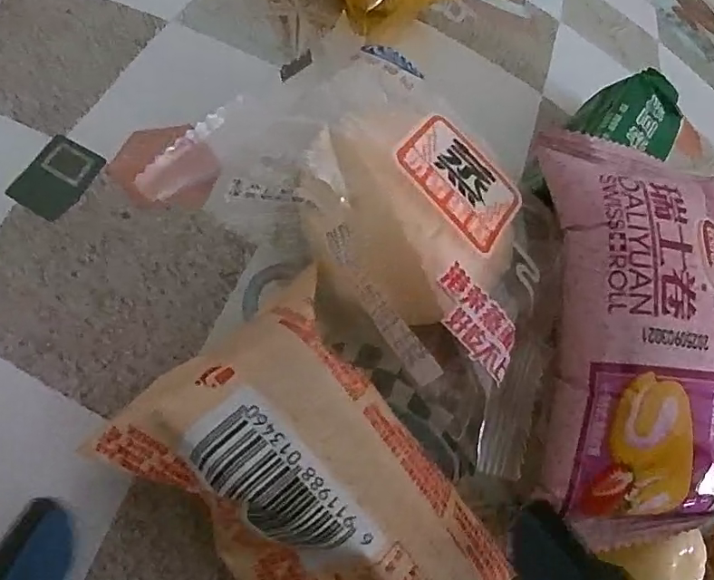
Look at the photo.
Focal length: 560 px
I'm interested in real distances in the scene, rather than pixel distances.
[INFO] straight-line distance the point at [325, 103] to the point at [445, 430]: 8 cm
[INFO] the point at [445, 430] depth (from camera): 13 cm
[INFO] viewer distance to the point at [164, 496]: 12 cm
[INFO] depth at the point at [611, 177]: 12 cm
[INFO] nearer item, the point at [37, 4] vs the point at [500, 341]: The point at [500, 341]
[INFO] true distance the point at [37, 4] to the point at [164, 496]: 17 cm
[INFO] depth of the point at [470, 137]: 13 cm
